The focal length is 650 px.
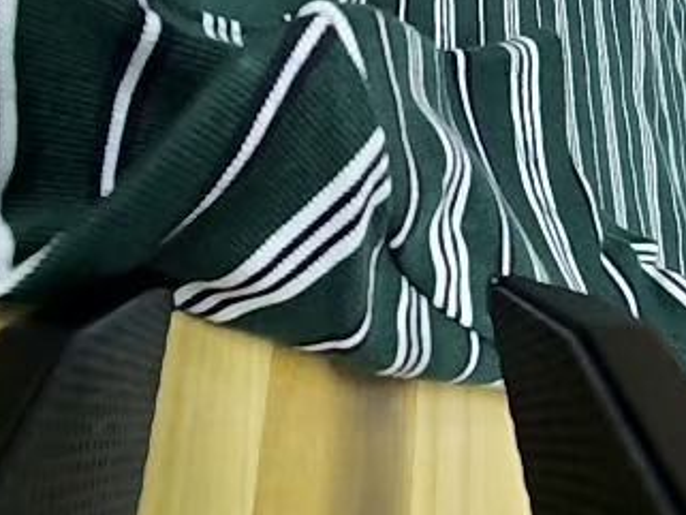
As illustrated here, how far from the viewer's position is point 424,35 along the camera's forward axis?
0.549 ft

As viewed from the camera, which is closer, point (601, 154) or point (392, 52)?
point (392, 52)

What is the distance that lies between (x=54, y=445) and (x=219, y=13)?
0.253 feet

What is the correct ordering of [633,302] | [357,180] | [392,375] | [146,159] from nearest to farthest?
1. [146,159]
2. [357,180]
3. [392,375]
4. [633,302]

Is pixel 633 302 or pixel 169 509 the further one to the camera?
pixel 633 302

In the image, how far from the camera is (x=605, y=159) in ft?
0.78

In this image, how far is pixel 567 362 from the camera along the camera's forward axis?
7.5cm

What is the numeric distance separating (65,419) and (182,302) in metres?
0.04

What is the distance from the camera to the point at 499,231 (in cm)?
16.4

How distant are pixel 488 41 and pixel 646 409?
0.491 feet

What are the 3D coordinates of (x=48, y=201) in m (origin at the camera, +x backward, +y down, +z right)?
(-0.088, -0.008, -0.041)

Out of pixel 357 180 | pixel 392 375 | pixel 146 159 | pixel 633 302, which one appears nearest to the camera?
pixel 146 159

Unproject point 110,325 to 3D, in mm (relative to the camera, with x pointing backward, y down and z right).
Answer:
(-80, 8, -29)

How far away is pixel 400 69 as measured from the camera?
148mm

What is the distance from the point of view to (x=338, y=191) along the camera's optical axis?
0.352ft

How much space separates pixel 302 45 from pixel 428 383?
8.3cm

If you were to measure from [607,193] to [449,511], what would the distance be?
0.441 ft

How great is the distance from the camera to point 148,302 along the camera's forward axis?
91 mm

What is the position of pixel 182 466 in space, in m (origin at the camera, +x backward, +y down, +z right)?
(-0.103, 0.033, -0.025)

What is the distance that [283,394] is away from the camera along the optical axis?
119 millimetres

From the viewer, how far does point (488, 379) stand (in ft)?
0.52

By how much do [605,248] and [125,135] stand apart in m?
0.17

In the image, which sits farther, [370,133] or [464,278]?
[464,278]
